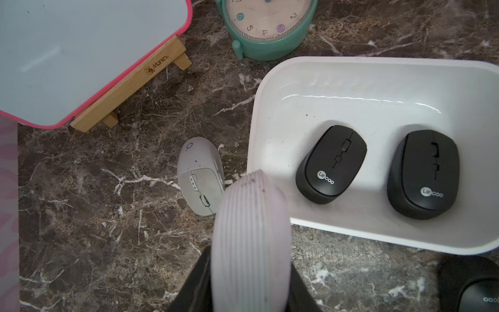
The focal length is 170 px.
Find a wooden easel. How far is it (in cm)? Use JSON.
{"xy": [97, 113], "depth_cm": 24.4}
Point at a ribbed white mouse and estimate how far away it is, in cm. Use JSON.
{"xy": [200, 169], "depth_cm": 22.9}
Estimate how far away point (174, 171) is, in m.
0.278
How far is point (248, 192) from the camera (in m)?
0.077
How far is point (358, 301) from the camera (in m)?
0.226
